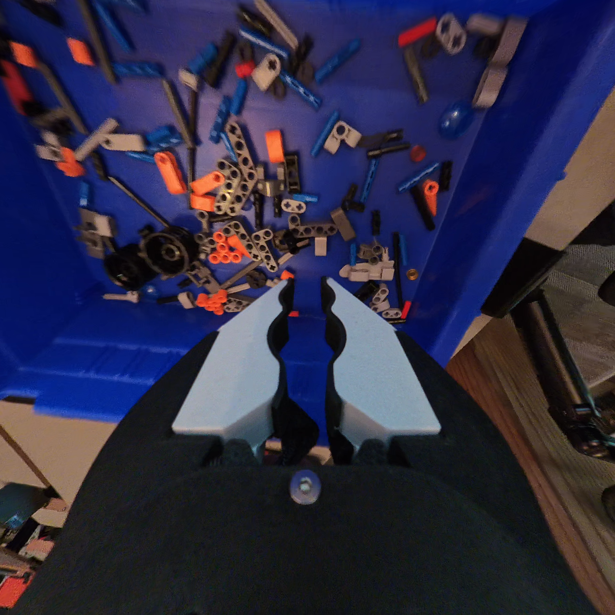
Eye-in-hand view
Operator: Measure the straight-line distance from the surface at (352, 66) to the surface at (6, 418). (Unit: millimetres) Number only.
Robot: 704
Operator: Find the difference in distance from the camera, the surface at (6, 418) versus the surface at (157, 219). (Unit: millimetres) Number only.
Robot: 266
Operator: The surface at (520, 392) and the surface at (352, 66): which is further from the camera?
Robot: surface at (520, 392)
Operator: The surface at (291, 256) — depth (millimetres)? Number only.
Robot: 189
Operator: Quick sanity check: the surface at (532, 35) more than 270mm out from the camera? Reply YES or NO.
Robot: NO.
Operator: For this image, determine the depth of the surface at (322, 32). (Unit: millimetres) Number only.
Robot: 122
Operator: How far would I have to move to get from the surface at (532, 35) to the surface at (291, 256) in a straight line (millimetres)? Number only.
Robot: 154
Operator: Find the real distance, not the image one, between the surface at (520, 392) and the surface at (322, 32). (Unit: millimetres) Number only.
Robot: 450
